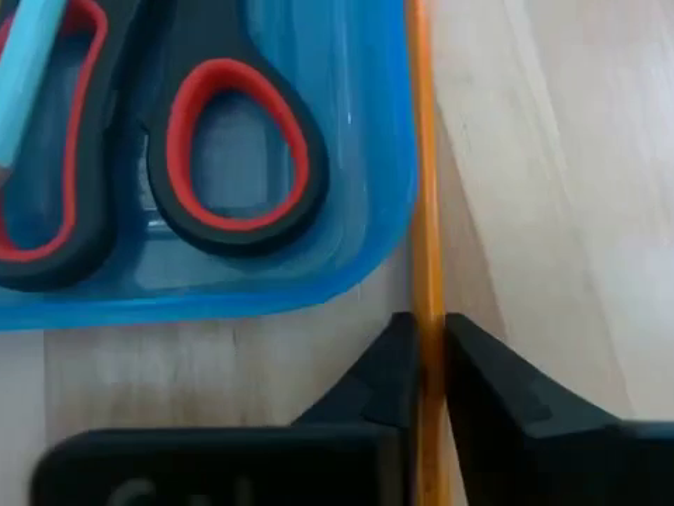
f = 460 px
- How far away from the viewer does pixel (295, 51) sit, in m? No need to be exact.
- 0.11 m
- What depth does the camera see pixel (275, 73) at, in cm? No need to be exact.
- 10 cm
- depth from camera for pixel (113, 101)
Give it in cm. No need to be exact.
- 10 cm
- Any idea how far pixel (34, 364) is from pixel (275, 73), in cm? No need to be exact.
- 7 cm
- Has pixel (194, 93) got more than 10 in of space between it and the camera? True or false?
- False
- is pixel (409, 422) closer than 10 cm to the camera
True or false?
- True
